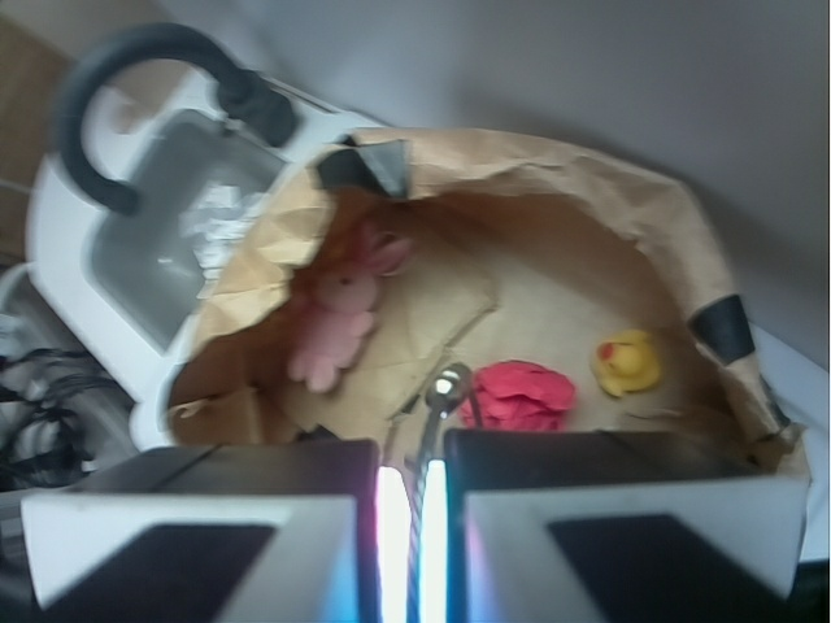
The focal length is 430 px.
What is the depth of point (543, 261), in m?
0.24
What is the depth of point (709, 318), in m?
0.12
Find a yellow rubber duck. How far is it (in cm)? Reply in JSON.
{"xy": [625, 362], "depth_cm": 20.2}
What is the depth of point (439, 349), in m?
0.25
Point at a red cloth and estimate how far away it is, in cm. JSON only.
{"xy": [521, 395], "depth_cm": 20.3}
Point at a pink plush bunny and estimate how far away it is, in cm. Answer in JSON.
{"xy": [335, 314], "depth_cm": 24.6}
